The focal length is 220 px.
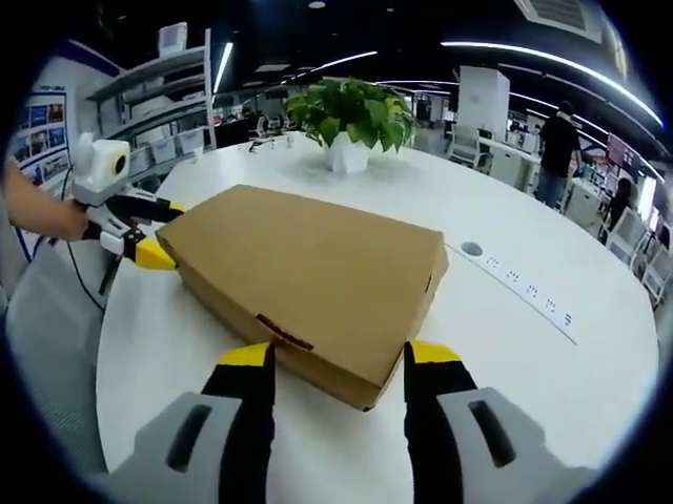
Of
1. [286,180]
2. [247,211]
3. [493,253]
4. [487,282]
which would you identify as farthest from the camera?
[286,180]

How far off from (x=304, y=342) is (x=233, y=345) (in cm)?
13.5

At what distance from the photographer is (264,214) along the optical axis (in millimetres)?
217

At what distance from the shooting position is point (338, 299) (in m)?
0.128

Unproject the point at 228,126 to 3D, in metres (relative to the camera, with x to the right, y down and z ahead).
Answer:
(-1.332, -1.498, 2.182)

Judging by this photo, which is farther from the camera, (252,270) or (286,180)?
(286,180)

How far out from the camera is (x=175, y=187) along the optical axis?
26.47 inches

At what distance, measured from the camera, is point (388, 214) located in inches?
16.33

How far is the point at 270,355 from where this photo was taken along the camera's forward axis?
0.096 metres

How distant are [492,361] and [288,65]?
6.988m

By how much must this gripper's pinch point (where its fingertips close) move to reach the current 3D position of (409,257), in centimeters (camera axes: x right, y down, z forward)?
(4.1, -4.8, 2.7)

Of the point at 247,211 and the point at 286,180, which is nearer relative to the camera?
the point at 247,211

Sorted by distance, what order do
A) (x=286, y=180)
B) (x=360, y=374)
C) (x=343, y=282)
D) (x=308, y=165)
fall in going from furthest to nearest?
(x=308, y=165) → (x=286, y=180) → (x=343, y=282) → (x=360, y=374)

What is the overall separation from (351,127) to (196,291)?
0.486 m

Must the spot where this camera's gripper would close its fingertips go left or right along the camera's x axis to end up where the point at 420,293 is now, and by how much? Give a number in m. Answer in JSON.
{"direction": "right", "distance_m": 0.040}

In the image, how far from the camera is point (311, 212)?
0.703ft

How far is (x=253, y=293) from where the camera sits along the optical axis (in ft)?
0.438

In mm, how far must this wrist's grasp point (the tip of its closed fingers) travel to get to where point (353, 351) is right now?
28

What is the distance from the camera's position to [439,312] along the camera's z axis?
0.225 m

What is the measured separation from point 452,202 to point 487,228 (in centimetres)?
12.5

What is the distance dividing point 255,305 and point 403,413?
14.6cm

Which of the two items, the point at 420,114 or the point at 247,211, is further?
the point at 420,114

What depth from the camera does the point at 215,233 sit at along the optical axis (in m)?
0.193

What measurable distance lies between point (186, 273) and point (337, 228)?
0.532 feet

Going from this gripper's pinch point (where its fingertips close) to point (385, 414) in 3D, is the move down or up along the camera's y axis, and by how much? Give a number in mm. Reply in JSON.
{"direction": "down", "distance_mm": 81}

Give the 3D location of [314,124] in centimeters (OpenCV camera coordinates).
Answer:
(-6.1, -33.8, 53.5)

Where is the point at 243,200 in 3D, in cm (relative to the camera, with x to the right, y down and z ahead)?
(-11.5, -5.9, 25.0)
